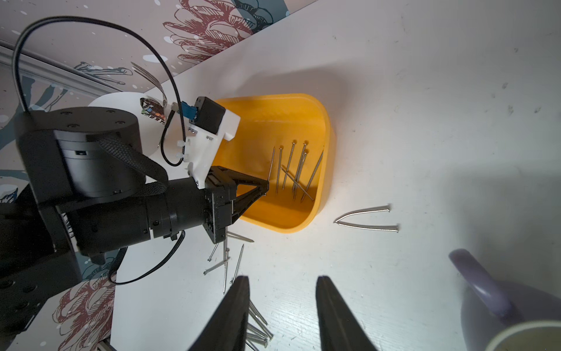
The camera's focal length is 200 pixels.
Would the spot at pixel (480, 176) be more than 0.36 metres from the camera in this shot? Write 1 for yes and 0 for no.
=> 0
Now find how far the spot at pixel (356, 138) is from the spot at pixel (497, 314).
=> I get 0.198 metres.
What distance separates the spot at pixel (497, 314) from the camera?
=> Estimated at 0.127 metres.
